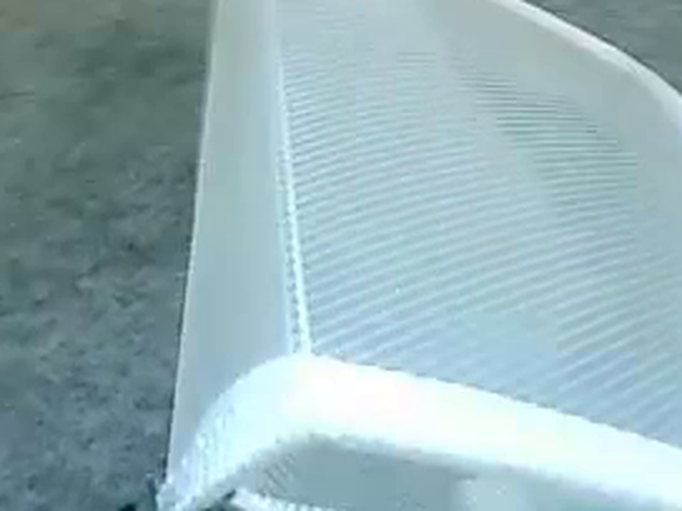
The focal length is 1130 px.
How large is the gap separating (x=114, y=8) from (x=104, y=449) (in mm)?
185

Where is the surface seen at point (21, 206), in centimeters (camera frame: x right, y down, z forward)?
(-9.1, -1.4, 31.9)

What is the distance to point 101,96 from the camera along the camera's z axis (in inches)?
13.95

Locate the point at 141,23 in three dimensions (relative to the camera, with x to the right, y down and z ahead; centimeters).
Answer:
(-6.7, -7.7, 38.1)

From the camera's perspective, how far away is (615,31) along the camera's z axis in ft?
1.23

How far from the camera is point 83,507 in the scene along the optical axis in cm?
24.7

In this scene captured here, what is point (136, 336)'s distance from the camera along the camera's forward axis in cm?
28.4

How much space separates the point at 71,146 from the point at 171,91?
0.04 meters

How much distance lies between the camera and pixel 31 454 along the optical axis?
0.26 metres

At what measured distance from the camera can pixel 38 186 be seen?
325 millimetres

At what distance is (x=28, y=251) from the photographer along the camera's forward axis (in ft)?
1.00

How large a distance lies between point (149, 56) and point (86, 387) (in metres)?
0.14

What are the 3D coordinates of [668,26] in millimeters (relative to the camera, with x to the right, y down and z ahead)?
(100, -70, 376)

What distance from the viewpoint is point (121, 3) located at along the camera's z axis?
39.0cm

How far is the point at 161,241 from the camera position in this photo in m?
0.31
